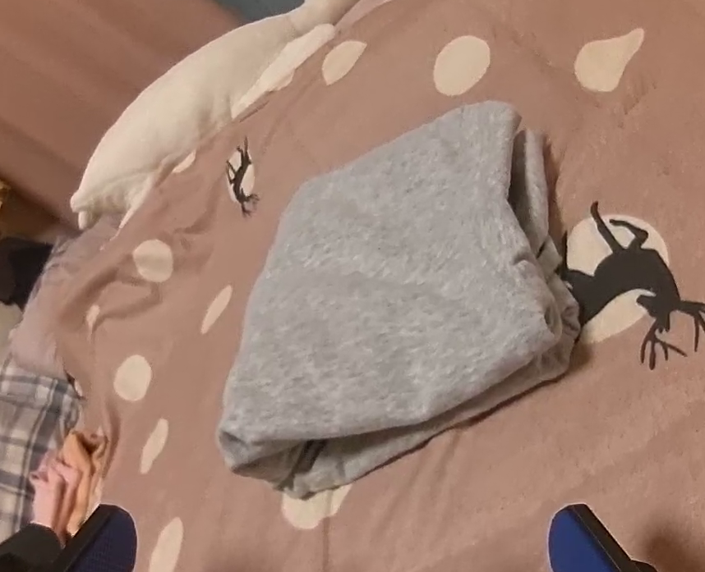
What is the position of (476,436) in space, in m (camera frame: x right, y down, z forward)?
(0.057, 0.067, 0.217)

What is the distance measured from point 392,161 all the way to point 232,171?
39.0 centimetres

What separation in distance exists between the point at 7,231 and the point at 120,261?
1350mm

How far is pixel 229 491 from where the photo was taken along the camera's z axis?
0.349 m

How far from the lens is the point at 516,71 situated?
1.276ft

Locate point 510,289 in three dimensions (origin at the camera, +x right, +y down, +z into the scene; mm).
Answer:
(63, 0, 197)

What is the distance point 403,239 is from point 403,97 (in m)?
0.267

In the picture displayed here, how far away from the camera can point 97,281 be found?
0.762 meters

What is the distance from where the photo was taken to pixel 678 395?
0.505ft

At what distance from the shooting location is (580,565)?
8.6 centimetres

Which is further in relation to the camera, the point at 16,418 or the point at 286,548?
the point at 16,418

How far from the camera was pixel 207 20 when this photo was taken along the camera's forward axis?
1.226 metres

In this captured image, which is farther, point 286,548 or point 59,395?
point 59,395

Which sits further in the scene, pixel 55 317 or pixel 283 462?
pixel 55 317

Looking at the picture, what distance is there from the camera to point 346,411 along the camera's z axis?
0.229 m

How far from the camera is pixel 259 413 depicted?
241 millimetres

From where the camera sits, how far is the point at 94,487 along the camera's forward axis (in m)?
0.621

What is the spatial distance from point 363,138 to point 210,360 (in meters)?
0.291

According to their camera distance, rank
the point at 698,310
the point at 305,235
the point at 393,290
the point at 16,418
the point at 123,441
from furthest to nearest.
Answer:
the point at 16,418 → the point at 123,441 → the point at 305,235 → the point at 393,290 → the point at 698,310

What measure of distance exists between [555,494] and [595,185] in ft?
0.537

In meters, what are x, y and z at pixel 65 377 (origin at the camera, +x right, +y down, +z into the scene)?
(-0.683, 0.195, 1.055)

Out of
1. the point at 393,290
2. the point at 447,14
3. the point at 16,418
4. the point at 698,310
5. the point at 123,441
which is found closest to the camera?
the point at 698,310

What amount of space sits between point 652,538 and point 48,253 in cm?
180.9
